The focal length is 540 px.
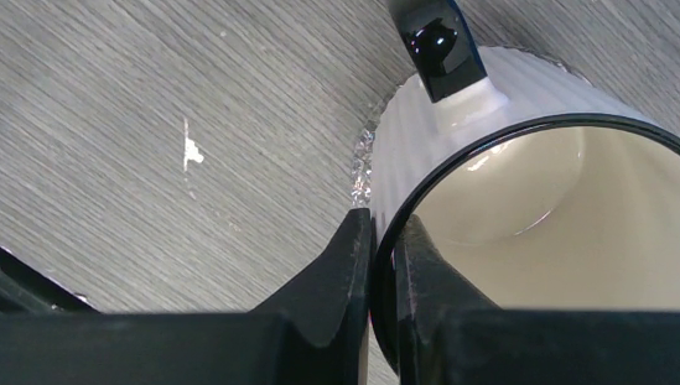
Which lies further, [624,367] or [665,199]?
[665,199]

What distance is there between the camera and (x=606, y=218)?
0.161 m

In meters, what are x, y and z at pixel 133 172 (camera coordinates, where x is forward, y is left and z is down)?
(0.243, 0.089, -0.009)

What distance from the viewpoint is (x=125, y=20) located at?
0.215 m

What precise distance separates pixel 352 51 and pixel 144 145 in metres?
0.098

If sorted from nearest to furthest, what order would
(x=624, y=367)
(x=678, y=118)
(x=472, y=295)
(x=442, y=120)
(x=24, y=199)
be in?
(x=624, y=367), (x=472, y=295), (x=442, y=120), (x=678, y=118), (x=24, y=199)

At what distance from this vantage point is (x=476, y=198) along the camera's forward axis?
0.189m

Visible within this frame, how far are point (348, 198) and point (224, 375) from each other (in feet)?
0.680

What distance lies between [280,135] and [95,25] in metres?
0.083

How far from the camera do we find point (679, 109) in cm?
21.1

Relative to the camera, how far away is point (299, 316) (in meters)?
0.080

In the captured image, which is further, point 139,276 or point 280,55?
point 139,276

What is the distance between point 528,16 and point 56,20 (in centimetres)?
18.6

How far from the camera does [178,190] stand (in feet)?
0.803

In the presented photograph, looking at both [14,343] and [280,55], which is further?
[280,55]

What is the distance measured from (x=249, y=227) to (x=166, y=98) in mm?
67

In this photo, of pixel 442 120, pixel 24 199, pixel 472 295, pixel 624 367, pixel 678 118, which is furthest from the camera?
pixel 24 199

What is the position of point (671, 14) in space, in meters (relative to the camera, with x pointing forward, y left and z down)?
(0.195, -0.131, -0.070)

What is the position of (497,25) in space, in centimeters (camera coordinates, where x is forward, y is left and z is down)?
(20.3, -6.2, -6.6)

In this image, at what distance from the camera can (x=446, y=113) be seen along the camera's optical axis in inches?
4.58

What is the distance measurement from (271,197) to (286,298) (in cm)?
15.7

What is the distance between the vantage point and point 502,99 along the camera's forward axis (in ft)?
0.382

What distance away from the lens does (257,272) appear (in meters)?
0.260
